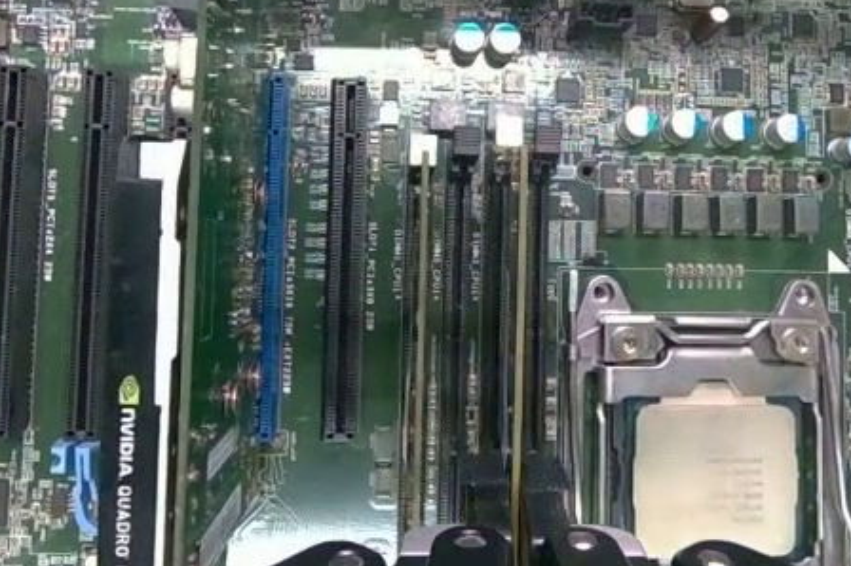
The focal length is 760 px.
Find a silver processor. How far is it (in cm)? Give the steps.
Location: (722, 471)
Endpoints: (633, 475), (798, 467)
Apparent size = √((798 − 633)² + (475 − 467)²) = 165 px
Real size ≈ 4.4 cm
Depth = focal length × real size ÷ apparent size = 760 × 4.4 ÷ 165 = 20.3 cm
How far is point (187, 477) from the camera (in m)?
0.12
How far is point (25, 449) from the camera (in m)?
0.18
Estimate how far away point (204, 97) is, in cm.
12.4
